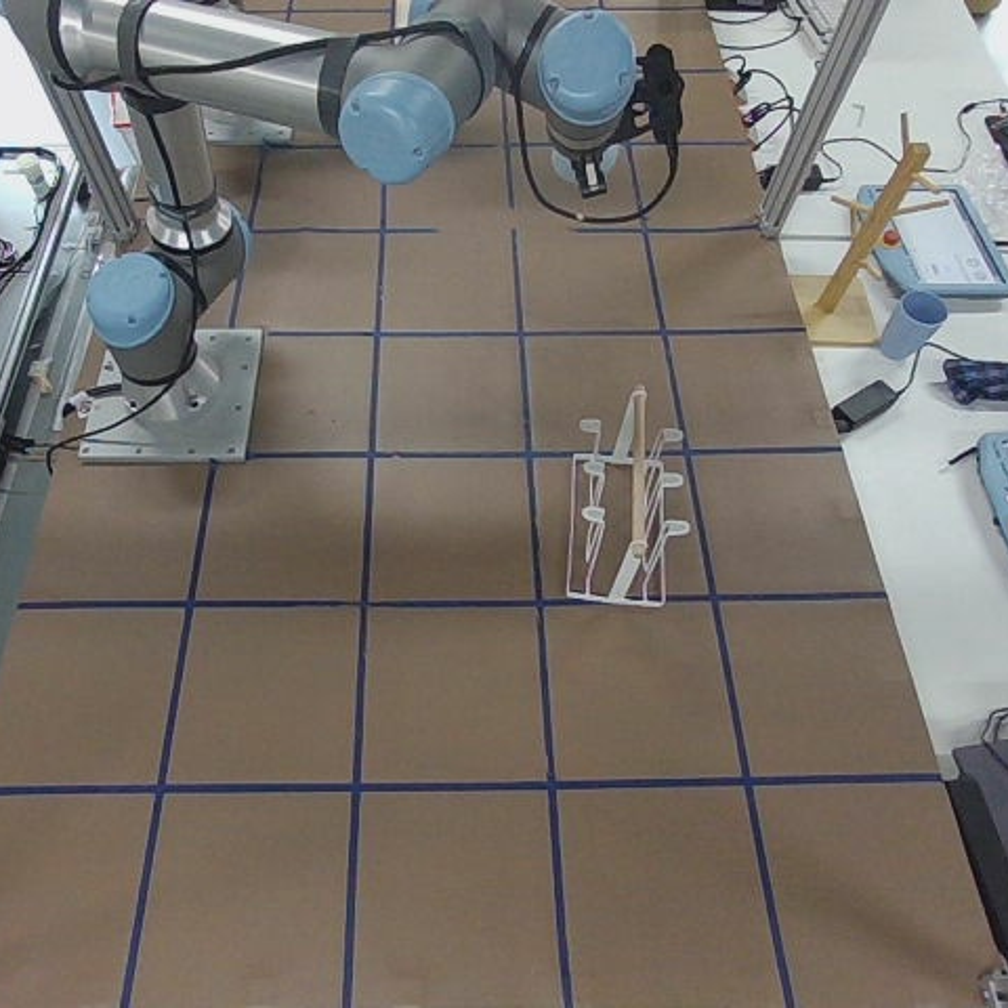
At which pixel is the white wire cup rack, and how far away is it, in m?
(614, 532), 1.112 m
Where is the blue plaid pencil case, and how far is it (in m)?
(971, 381), 1.303 m
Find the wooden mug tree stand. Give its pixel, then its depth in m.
(843, 303), 1.396 m
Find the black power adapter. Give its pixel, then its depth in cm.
(878, 395), 130.3 cm
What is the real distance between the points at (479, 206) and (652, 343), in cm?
43.4
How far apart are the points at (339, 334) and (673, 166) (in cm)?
74.5
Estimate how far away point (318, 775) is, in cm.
95.2
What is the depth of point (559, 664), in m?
1.020
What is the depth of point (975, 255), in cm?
144.6
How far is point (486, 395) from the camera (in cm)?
123.5
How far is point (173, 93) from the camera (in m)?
0.657
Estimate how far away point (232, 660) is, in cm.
102.7
